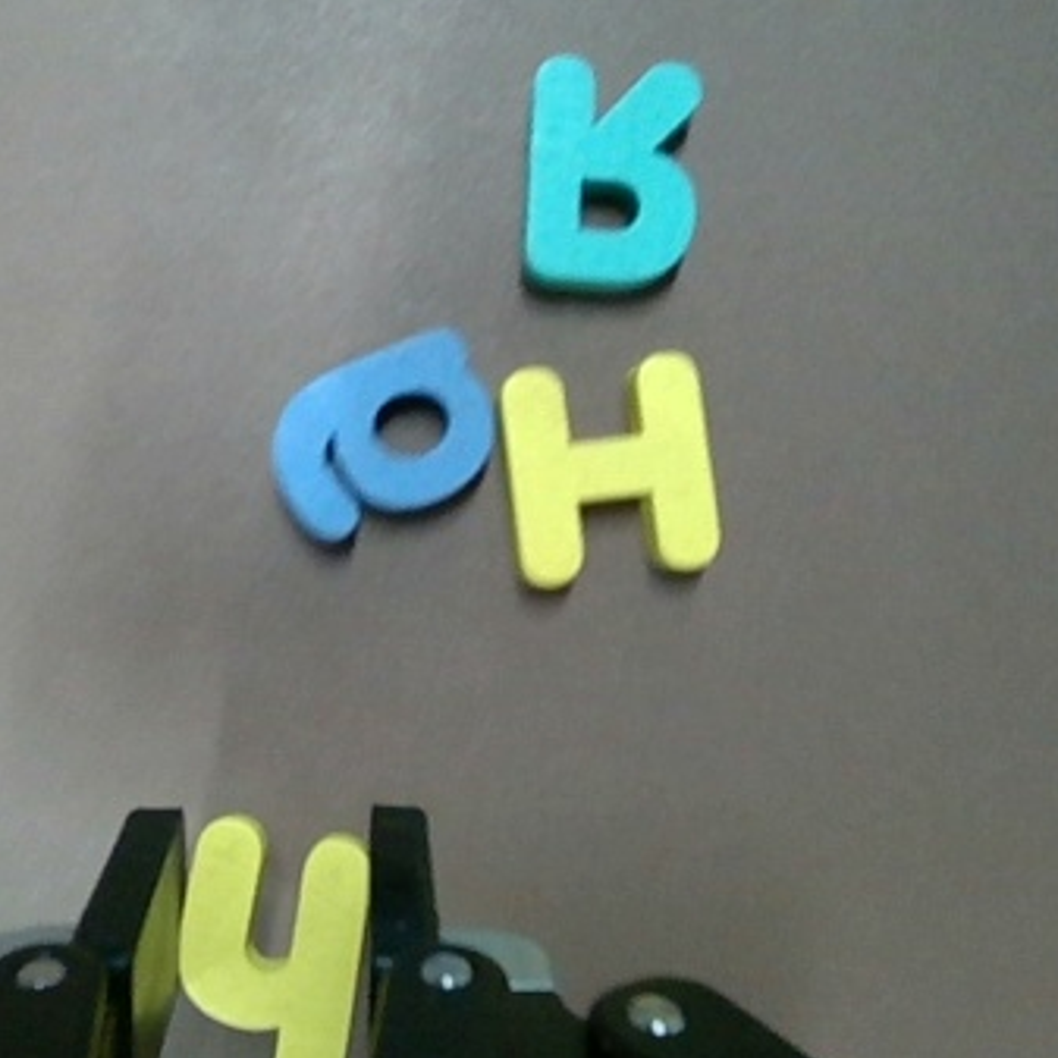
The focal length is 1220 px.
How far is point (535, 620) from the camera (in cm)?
18.5
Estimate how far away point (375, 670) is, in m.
0.18
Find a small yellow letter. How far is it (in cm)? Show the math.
Location: (657, 466)
Edges: (510, 483), (707, 456)
Size in pixels = √((707 - 510)² + (483 - 456)²) = 199 px
Real size ≈ 2.9 cm
Depth = focal length · real size / size in pixels = 1220 · 2.9 / 199 = 17.8 cm
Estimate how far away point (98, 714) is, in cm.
18.5
